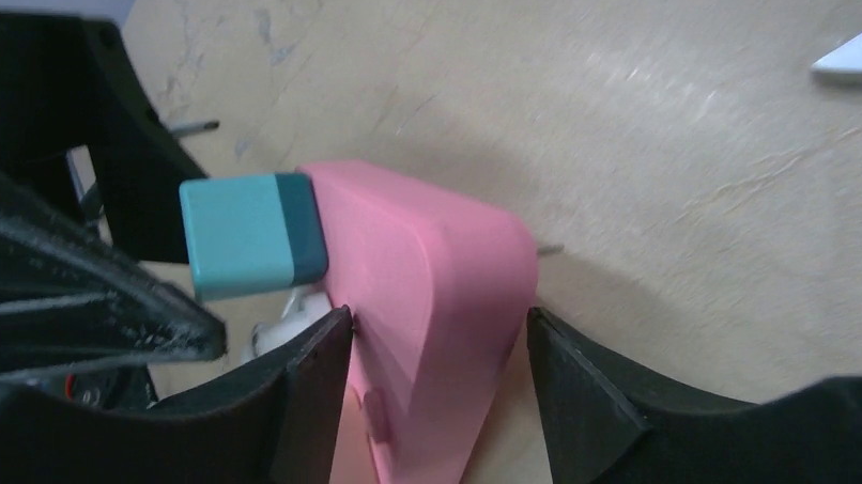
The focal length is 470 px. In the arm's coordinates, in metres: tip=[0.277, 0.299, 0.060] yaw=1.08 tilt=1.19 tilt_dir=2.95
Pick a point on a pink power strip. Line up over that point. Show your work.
Pink power strip: pixel (432, 275)
Where the gripper would land: (439, 315)
Error right in the picture: about 0.025 m
Error up in the picture: about 0.003 m
Picture right, in the arm's axes = (cos(yaw), sin(yaw)) = (cos(1.08), sin(1.08)) = (0.471, 0.882)
Picture up, in the arm's axes = (-sin(yaw), cos(yaw)) = (-0.882, 0.471)
Move = error right * picture right + error up * picture up = 0.025 * (0.471, 0.882) + 0.003 * (-0.882, 0.471) = (0.009, 0.023) m
Goal = tip + move = (0.277, 0.299) + (0.009, 0.023) = (0.286, 0.322) m
Distance to move = sqrt(0.009^2 + 0.023^2) = 0.025 m
Lined up before moving (within 0.02 m)? 0.025 >= 0.02, so no
